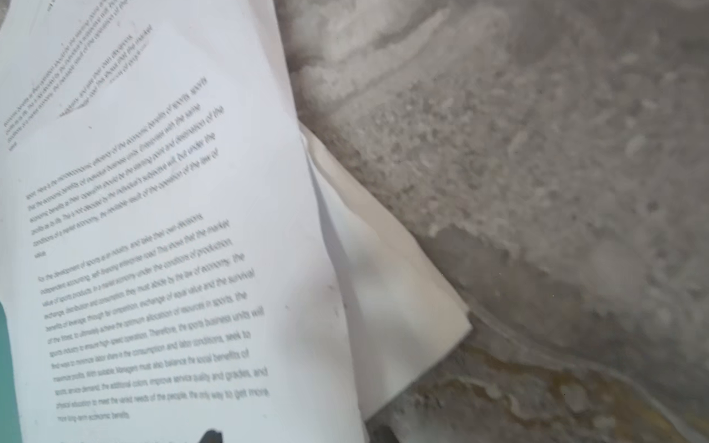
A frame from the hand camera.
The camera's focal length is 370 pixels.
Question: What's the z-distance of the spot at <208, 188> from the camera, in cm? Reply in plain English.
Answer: Seen from the camera, the spot at <208, 188> lies at a depth of 13.7 cm.

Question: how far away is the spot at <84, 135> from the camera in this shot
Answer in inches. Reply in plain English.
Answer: From the viewpoint of this photo, the spot at <84, 135> is 6.7 in away.

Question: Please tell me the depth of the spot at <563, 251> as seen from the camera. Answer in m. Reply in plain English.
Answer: From the lens, the spot at <563, 251> is about 0.100 m away.

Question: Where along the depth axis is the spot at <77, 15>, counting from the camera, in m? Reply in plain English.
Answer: From where the picture was taken, the spot at <77, 15> is about 0.176 m away.

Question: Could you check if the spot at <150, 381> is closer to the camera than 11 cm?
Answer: no

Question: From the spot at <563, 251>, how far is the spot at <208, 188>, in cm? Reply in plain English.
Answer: The straight-line distance between the spot at <563, 251> and the spot at <208, 188> is 11.4 cm.

